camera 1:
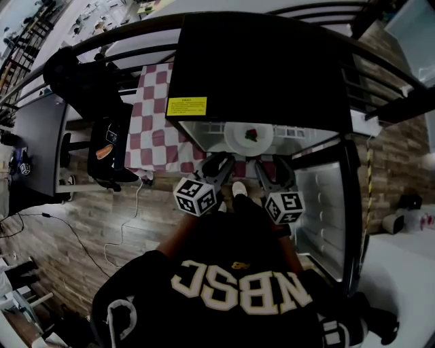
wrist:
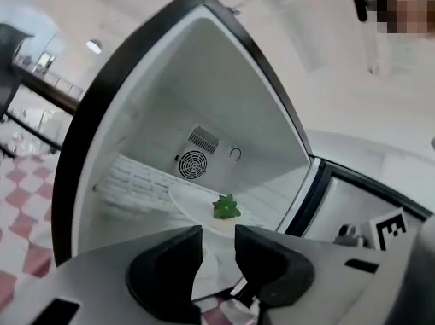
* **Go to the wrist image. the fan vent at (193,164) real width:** 7.8 cm
